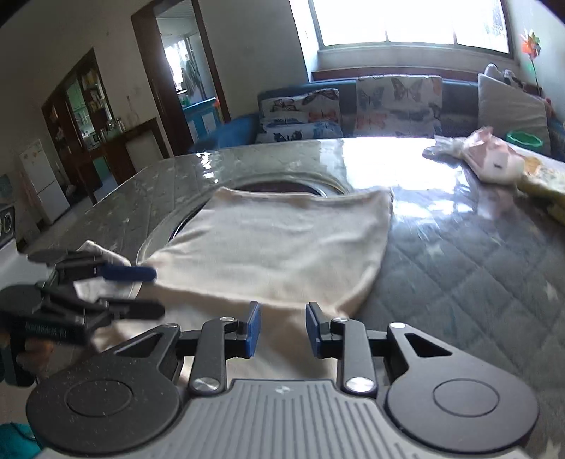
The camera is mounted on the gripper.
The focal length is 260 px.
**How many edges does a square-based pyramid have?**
Eight edges

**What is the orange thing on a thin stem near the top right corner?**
It looks like a flower, possibly an artificial one.

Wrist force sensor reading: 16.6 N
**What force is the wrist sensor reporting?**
The wrist sensor is reporting a force of 16.6 N.

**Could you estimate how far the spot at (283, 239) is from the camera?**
303 mm

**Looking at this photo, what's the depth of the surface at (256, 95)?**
1946 mm

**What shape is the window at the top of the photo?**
Rectangular

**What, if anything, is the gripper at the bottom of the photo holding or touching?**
Nothing clearly gripped; fabric lies just beyond it

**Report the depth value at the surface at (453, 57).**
1557 mm

